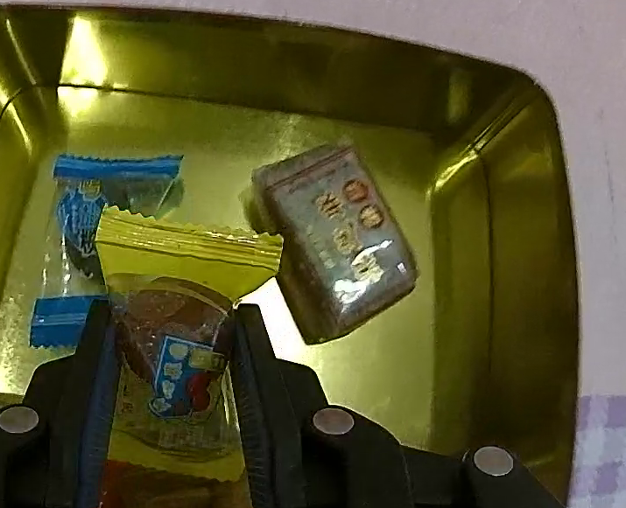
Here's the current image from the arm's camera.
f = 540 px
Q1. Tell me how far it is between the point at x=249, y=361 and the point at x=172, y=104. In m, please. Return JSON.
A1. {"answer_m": 0.109}

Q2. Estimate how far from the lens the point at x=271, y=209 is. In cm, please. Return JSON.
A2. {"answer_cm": 15.3}

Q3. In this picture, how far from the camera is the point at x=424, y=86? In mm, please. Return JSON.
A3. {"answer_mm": 158}

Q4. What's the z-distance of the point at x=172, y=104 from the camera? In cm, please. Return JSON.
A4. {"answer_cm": 17.3}

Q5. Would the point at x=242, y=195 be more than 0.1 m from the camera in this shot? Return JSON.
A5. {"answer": true}

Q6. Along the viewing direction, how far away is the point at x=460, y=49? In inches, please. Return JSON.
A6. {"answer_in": 8.1}

